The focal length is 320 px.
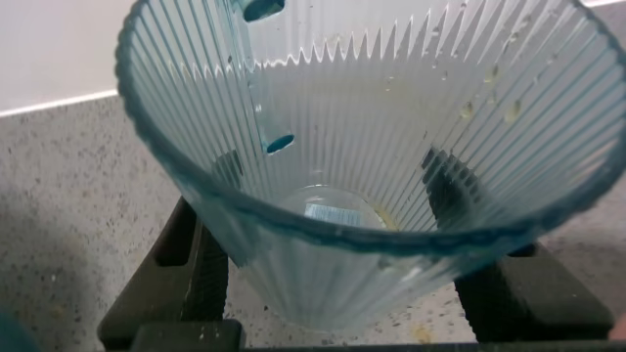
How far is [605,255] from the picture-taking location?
0.203m

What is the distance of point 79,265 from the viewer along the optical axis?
7.97 inches

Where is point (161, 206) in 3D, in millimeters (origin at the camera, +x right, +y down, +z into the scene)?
(-103, 23, 223)

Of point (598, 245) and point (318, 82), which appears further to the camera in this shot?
point (598, 245)

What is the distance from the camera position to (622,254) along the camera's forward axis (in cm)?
20.3

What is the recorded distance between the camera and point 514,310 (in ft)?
0.228

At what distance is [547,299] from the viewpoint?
0.219ft

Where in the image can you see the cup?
(381,166)

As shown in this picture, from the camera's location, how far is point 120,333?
6.2cm

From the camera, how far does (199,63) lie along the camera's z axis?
0.308ft

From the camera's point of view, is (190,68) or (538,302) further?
(190,68)

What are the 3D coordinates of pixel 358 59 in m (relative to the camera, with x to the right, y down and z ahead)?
(0.020, -0.046, 0.124)

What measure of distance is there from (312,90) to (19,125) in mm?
273

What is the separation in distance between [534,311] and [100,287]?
223mm

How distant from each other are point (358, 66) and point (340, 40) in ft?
0.040

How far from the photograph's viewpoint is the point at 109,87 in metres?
0.272

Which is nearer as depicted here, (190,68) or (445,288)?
(190,68)

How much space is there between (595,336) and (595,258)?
0.626 ft
